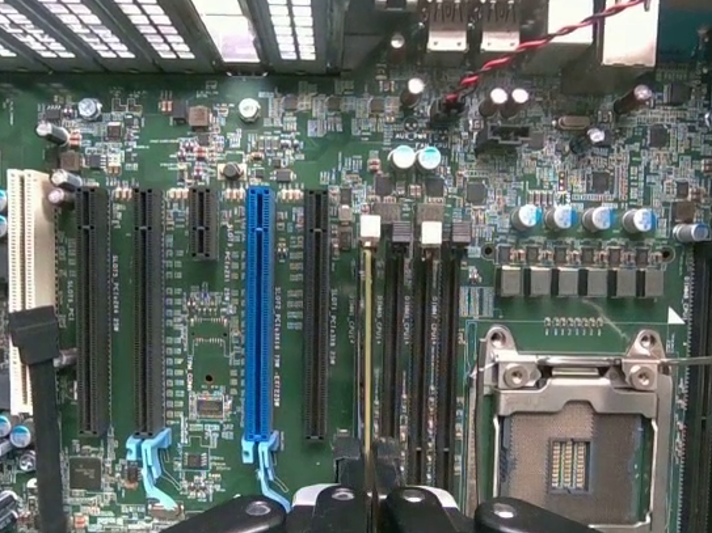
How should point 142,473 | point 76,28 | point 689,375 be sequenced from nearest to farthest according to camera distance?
point 76,28
point 142,473
point 689,375

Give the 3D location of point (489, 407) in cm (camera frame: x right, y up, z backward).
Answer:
(5.0, -5.3, -19.4)

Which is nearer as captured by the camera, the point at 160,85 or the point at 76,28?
the point at 76,28

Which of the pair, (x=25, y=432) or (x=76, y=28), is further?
(x=25, y=432)

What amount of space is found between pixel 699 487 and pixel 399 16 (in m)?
0.206

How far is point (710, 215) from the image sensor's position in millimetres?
198

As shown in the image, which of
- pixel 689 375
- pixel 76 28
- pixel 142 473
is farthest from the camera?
pixel 689 375

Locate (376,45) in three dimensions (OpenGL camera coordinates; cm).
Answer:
(0.8, 8.1, -19.0)

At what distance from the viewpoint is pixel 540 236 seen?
195 millimetres

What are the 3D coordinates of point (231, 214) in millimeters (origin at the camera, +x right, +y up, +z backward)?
(-46, 19, -190)

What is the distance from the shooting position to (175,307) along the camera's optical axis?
190mm

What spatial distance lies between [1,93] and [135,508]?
164 mm

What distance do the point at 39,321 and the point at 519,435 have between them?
0.576 ft

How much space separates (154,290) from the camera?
0.592ft

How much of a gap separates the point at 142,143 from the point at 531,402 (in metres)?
0.172

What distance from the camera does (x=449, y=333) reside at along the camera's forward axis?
19.2 cm

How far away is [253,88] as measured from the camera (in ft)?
0.622

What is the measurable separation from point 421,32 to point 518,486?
0.169 m

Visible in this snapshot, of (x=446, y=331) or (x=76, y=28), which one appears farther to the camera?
(x=446, y=331)

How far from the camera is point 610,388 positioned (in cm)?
19.1

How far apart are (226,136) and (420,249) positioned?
8.2cm

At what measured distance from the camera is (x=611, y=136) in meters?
0.196

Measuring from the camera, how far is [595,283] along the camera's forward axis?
190 millimetres
